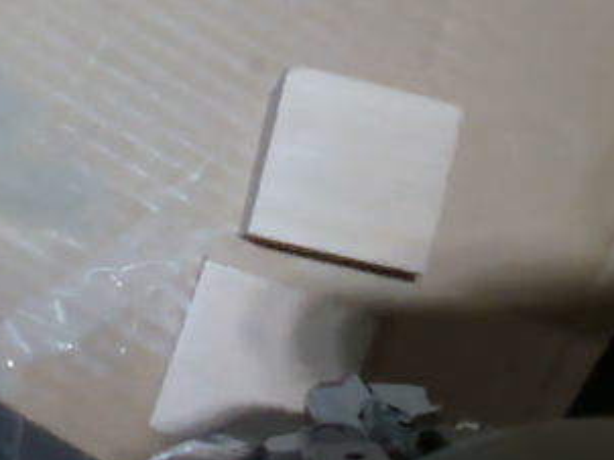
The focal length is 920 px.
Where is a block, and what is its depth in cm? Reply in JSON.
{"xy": [360, 137], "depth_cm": 25.2}
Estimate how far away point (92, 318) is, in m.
0.300
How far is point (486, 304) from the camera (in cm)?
30.0
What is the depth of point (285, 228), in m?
0.251
